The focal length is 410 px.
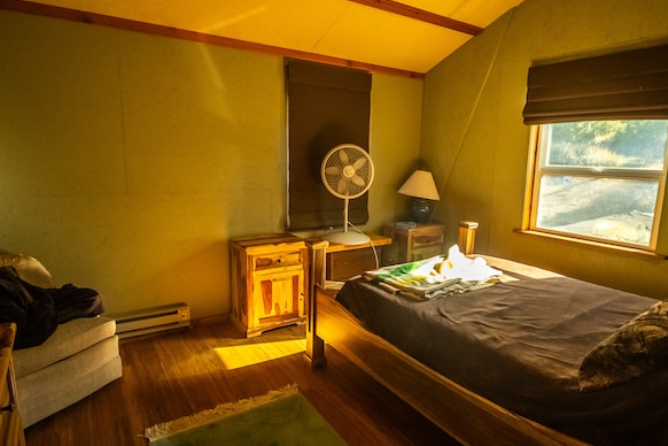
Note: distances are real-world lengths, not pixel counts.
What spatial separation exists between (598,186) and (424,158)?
5.49ft

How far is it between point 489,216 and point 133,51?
9.90ft

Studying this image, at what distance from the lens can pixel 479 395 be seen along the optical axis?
1529mm

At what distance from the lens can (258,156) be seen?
3.26 m

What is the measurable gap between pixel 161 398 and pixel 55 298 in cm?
82

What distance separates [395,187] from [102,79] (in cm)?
261

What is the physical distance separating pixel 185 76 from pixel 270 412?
228 cm

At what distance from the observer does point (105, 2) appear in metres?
2.46

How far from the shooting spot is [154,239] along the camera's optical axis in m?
2.93

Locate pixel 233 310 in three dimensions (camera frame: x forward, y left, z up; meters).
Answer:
(3.26, 0.80, -0.71)

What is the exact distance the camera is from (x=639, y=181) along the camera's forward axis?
2636 millimetres

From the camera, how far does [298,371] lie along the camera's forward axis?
2.51 meters

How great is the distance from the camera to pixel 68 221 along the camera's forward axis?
2631 mm

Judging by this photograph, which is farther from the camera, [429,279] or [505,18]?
[505,18]

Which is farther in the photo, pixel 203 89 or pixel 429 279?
pixel 203 89

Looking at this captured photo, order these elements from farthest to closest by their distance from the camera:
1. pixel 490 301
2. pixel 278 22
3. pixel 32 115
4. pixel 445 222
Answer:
pixel 445 222 > pixel 278 22 > pixel 32 115 > pixel 490 301

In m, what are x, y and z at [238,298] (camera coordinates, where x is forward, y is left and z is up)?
(3.14, 0.74, -0.58)

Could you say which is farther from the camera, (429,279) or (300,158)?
(300,158)

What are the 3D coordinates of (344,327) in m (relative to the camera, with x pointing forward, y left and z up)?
(2.24, -0.06, -0.58)

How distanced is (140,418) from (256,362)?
749 mm

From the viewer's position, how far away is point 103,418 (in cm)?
206

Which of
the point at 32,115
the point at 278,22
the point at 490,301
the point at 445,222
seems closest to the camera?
the point at 490,301

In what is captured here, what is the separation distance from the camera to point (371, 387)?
2333 millimetres
